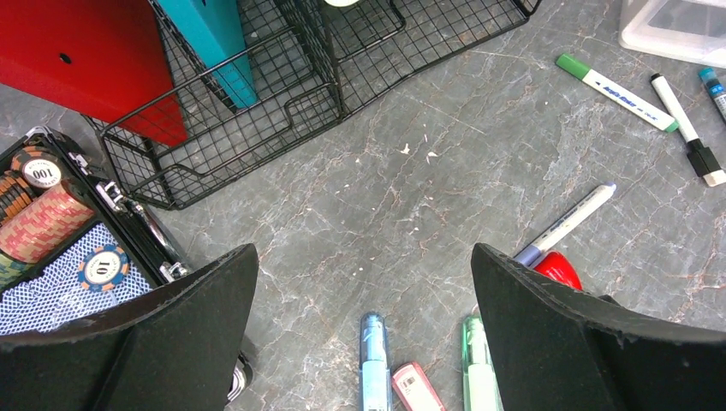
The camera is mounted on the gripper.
Does the end effector have to travel left to line up with the white-and-black marker at (702, 158)?
Options: Yes | No
No
Is the blue pen at (377, 364) at a distance of less than 10cm from the tips of the gripper fingers?
Options: No | Yes
No
Which direction and how far sideways to align the fingertips with the organizer at (331, 55)?
Options: left 2.4cm | right 2.4cm
left 2.4cm
Want to know: the green-tipped marker at (575, 68) or the white marker at (601, 194), nearer the gripper tips?
Options: the green-tipped marker | the white marker
the white marker
From the fingertips, how far forward (along the gripper axis) is the white-and-black marker at (702, 158)?
Options: 15.9cm | 8.6cm
15.9cm
